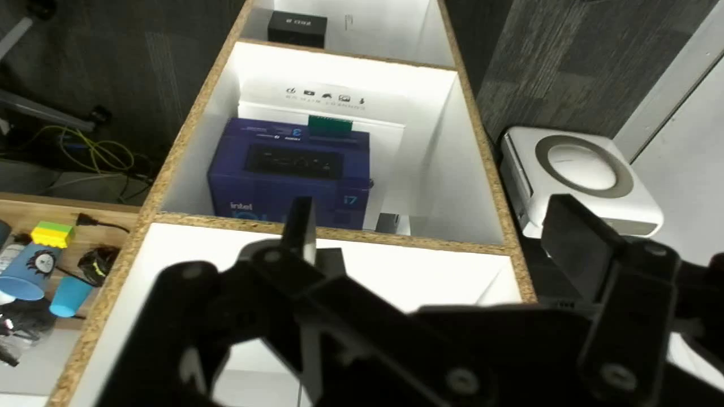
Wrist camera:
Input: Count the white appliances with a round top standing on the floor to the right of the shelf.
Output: Just one.
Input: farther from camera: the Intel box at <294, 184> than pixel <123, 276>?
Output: Yes
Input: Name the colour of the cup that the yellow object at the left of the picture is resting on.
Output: On a blue cup.
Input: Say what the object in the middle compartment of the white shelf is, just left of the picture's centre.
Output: It is a dark blue Intel box.
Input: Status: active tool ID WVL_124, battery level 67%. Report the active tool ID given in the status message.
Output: The active tool ID is WVL_124.
